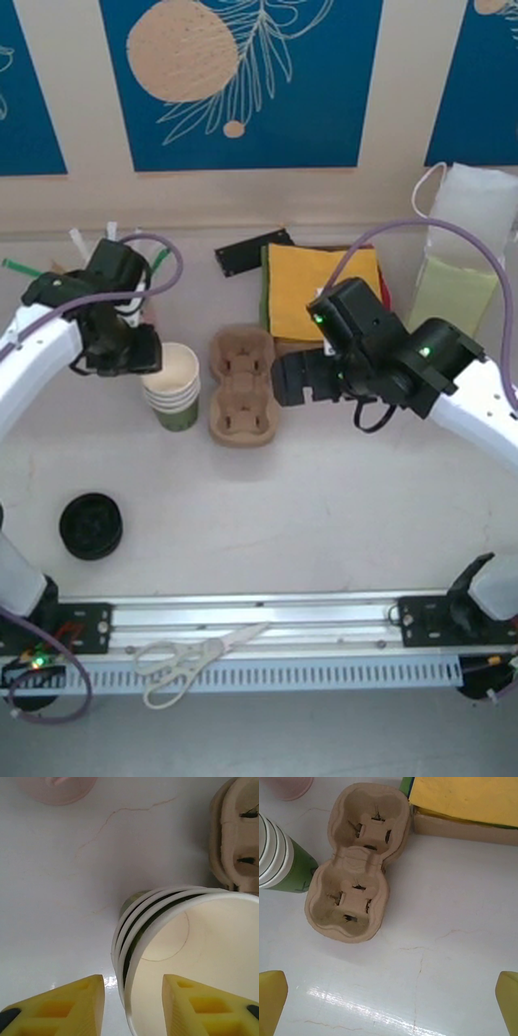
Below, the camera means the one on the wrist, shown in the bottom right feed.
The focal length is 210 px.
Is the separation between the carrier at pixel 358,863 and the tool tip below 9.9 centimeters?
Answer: No
